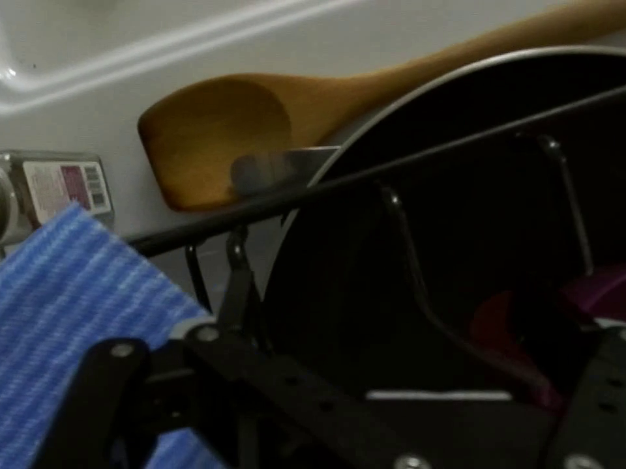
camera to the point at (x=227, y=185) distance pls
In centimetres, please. approximately 27.2 cm
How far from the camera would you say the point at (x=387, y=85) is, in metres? approximately 0.261 m
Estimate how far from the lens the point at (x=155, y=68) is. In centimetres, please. approximately 28.1 cm
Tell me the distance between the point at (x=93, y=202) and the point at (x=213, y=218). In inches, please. approximately 4.6 in
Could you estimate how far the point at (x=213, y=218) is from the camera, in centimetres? approximately 18.7 cm
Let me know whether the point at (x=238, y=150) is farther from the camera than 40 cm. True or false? false
